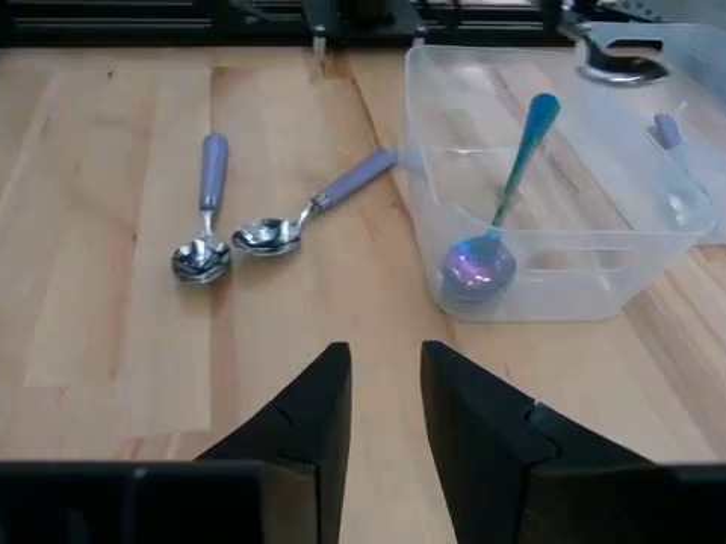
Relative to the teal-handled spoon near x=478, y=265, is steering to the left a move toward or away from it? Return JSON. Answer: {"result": "away from"}
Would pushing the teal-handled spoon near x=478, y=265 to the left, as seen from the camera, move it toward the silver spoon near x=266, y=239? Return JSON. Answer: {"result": "yes"}
